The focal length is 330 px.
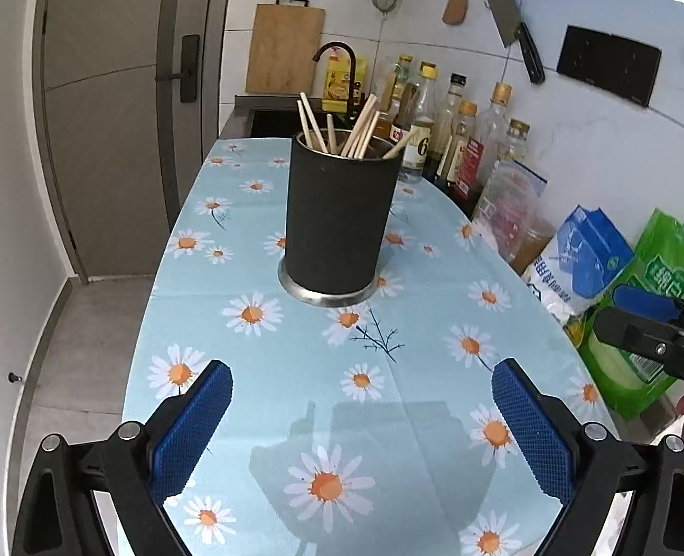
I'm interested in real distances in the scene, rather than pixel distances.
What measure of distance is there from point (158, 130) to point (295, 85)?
0.59m

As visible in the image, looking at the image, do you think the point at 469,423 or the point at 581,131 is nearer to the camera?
the point at 469,423

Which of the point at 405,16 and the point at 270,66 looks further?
the point at 270,66

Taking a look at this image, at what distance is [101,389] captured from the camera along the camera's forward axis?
103.1cm

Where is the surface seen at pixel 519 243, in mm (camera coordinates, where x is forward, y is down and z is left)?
(398, -46, -241)

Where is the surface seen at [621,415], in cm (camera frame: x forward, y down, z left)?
(25.0, 16.5, -32.1)

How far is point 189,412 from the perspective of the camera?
8.0 cm

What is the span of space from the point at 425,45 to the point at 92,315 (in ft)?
5.94

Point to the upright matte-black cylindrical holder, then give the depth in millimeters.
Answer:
(339, 220), 292 millimeters

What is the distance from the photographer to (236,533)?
0.16 m

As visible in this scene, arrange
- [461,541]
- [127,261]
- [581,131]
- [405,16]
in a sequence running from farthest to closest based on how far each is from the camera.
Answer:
[127,261], [405,16], [581,131], [461,541]

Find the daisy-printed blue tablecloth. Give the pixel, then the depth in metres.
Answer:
(278, 372), 0.277 metres

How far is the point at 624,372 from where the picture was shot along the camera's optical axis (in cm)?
25.1

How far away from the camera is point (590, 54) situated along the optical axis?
10.66 inches

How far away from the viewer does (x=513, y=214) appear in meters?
0.39

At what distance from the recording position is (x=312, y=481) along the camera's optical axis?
20.5 cm

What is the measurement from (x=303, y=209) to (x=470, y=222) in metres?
0.30

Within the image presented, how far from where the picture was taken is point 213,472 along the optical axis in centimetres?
19.7

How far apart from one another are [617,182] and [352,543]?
1.569ft
